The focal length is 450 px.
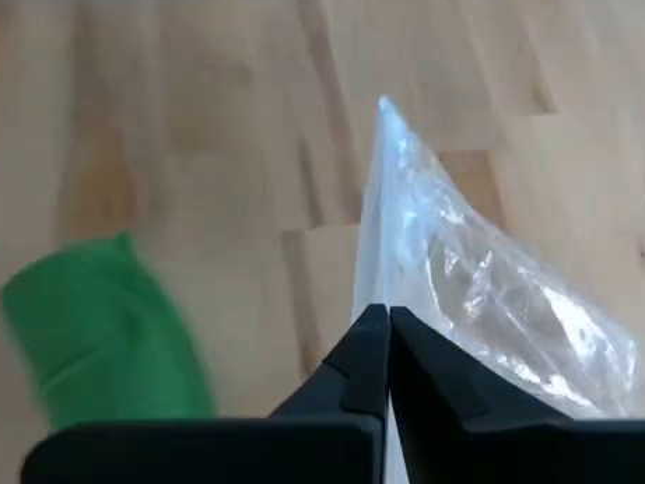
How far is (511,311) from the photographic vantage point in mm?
214

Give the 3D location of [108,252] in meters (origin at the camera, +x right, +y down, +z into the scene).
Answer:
(-0.079, 0.004, 0.172)

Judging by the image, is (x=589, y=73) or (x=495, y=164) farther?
(x=589, y=73)

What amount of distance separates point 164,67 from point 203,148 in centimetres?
4.6

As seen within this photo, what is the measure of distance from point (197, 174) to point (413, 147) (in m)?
0.11

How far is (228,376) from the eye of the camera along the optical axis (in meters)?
0.18

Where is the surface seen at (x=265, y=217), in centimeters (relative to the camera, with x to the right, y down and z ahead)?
(-2.5, -1.1, 20.6)

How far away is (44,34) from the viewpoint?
214mm

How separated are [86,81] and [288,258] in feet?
0.40

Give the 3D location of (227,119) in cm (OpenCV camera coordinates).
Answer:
(-4.5, -5.8, 21.8)

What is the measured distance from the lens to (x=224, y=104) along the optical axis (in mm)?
220

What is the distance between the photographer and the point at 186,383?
0.17 meters

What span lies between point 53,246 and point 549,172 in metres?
0.24

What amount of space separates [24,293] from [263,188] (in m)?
0.10

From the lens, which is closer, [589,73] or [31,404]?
[31,404]

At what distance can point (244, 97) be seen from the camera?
0.22 m

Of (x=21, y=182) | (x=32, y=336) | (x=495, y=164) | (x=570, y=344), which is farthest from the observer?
(x=495, y=164)

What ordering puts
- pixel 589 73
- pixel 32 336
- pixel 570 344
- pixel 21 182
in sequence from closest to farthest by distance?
pixel 32 336
pixel 21 182
pixel 570 344
pixel 589 73

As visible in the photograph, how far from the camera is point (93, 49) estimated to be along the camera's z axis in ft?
0.71

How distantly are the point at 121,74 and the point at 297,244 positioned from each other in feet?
0.37

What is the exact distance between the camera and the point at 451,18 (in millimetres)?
266

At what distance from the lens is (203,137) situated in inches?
8.37
